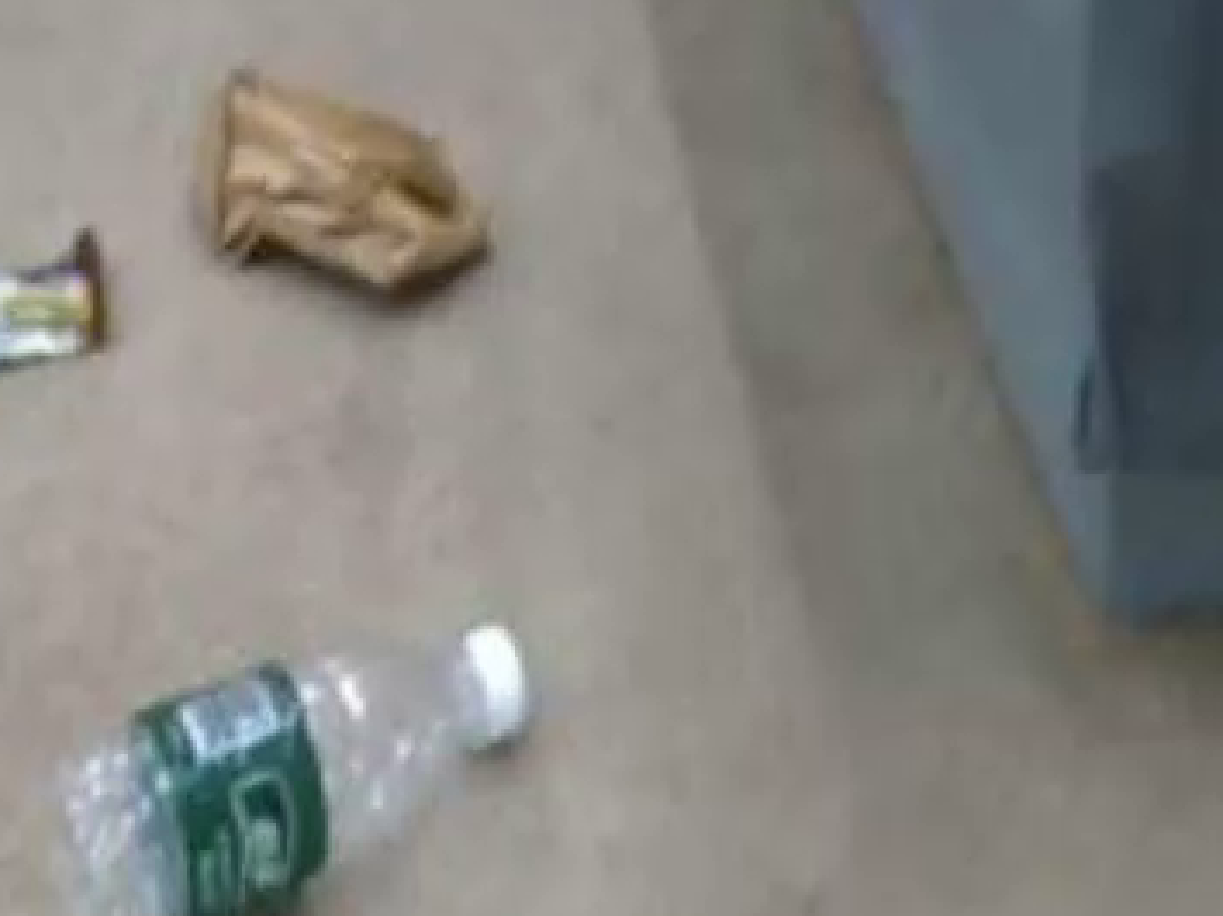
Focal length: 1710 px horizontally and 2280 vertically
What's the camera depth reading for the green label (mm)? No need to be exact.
575 mm
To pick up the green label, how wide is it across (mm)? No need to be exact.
51 mm
